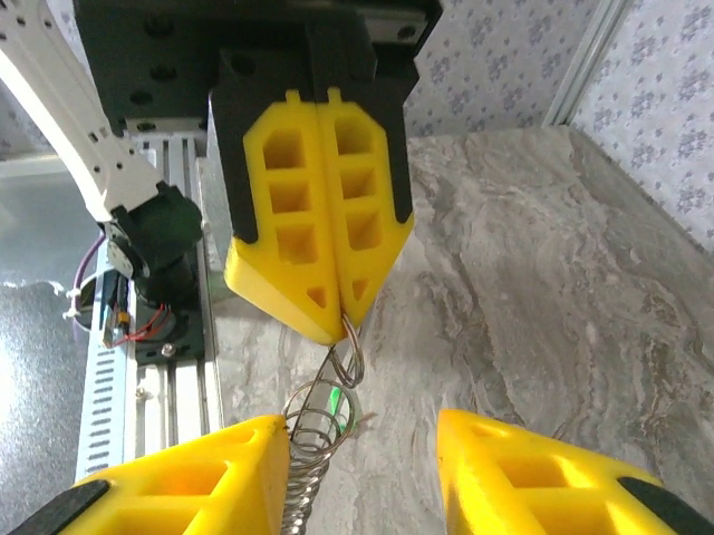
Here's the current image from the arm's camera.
Measured from the camera, pixel <692, 358> is 53.2 centimeters away.
The estimated depth of pixel <310, 20> from the camera is 11.3 centimeters.
Of pixel <408, 311> and pixel <594, 70>, the more remote from the camera is pixel <594, 70>.
In this image, the depth of pixel <466, 348> is roughly 51.1 centimeters.
Along the camera's viewing axis, pixel <115, 39> is 10.1 centimeters out.
The image puts pixel <26, 234> at a depth of 55.9 centimeters.
